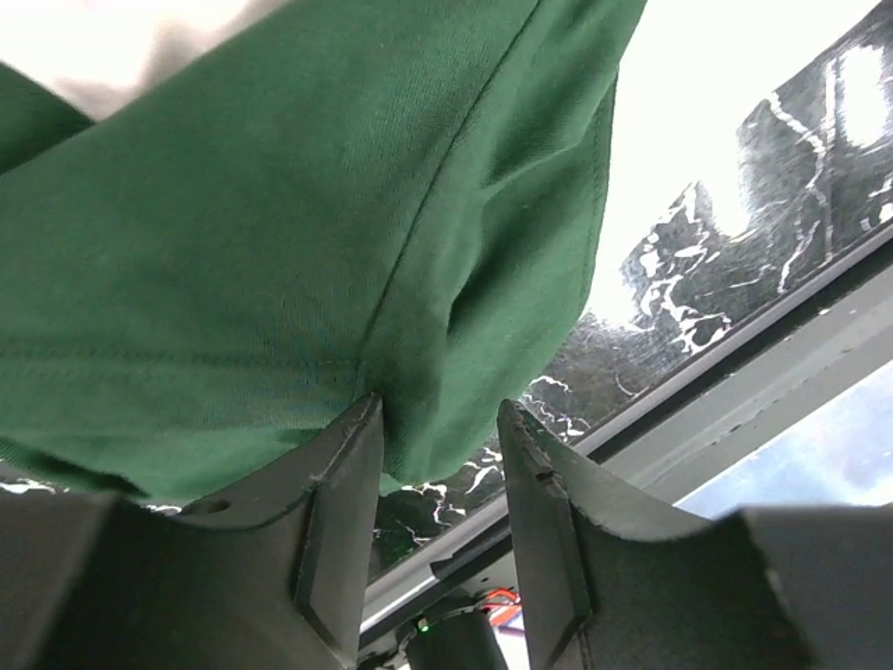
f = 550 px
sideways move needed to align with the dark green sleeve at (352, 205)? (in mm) From here, 25 mm left.
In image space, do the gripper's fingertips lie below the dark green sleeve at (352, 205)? Yes.
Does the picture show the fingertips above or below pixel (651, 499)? In the picture, the fingertips are above pixel (651, 499).
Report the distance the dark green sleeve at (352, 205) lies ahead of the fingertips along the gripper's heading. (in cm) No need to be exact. Roughly 4 cm.
